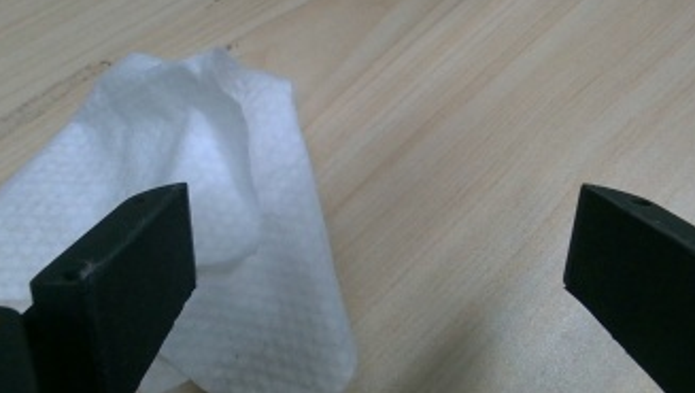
1. How far does pixel (479, 251) sit from pixel (28, 162) in cm?
Approximately 13.7 cm
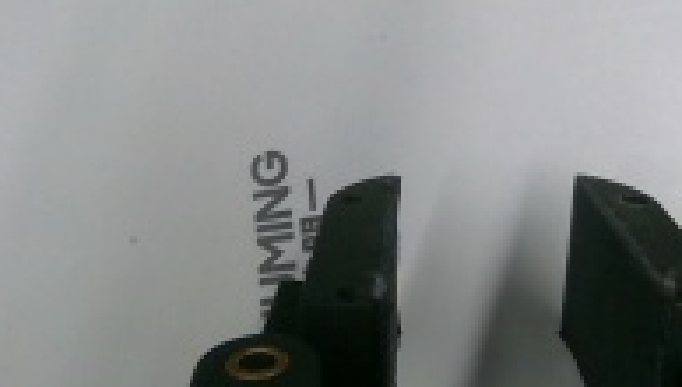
2. How far does pixel (409, 360) sit from the white lid seen at (202, 86) in cm?
Approximately 6.4 cm
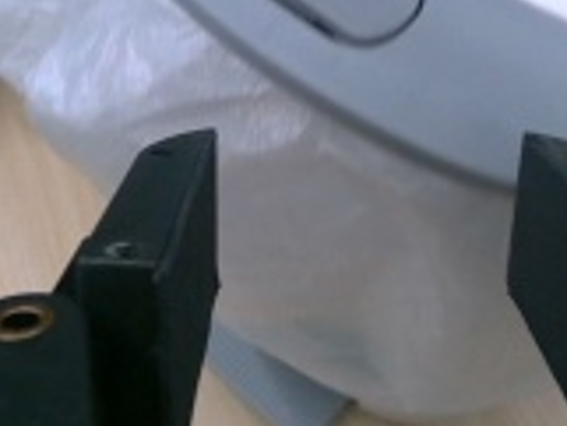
3. How far does pixel (308, 389) sit from the white liner bag seen at (322, 223) in cm?
Approximately 18.0 cm
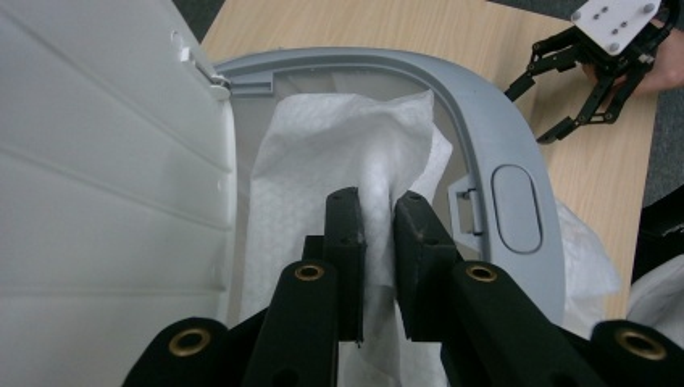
4. How far does the open bin seen at (484, 121) sit from pixel (142, 234) in cm?
Approximately 15.9 cm
